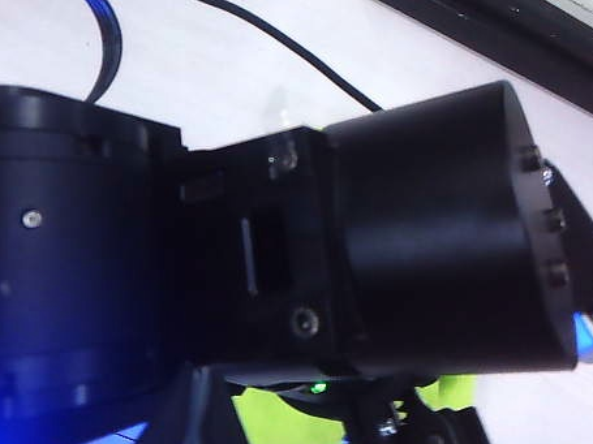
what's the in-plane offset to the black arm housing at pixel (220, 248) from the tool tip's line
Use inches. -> 0.1 to the right and 0.1 up
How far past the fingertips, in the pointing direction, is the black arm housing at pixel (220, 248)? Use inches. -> 1.1
